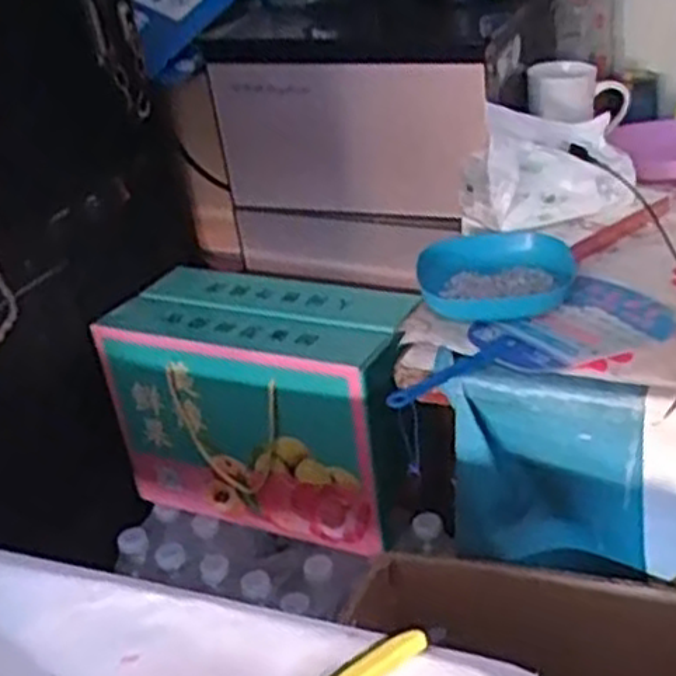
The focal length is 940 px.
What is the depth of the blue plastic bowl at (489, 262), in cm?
85.0
